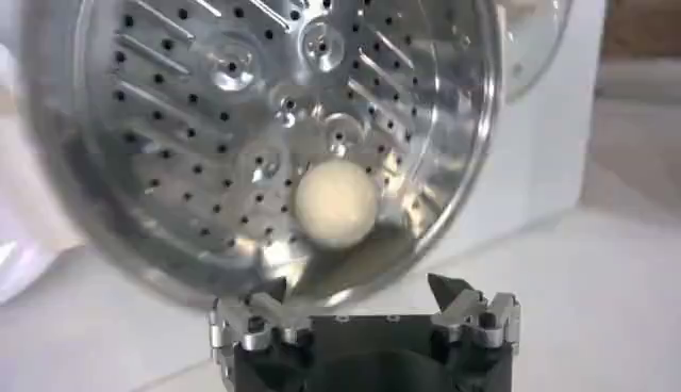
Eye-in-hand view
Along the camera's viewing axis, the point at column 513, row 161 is 60.6 centimeters out.
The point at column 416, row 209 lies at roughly 31.5 centimeters from the camera.
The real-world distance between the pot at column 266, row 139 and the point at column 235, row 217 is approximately 6.9 centimeters.
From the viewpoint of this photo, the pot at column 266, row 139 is 27.6 centimeters away.
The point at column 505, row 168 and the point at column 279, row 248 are 46.4 centimeters apart.
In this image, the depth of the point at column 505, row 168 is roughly 60.5 centimeters.
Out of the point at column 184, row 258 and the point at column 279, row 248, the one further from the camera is the point at column 279, row 248.
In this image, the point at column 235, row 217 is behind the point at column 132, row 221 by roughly 4.9 centimeters.
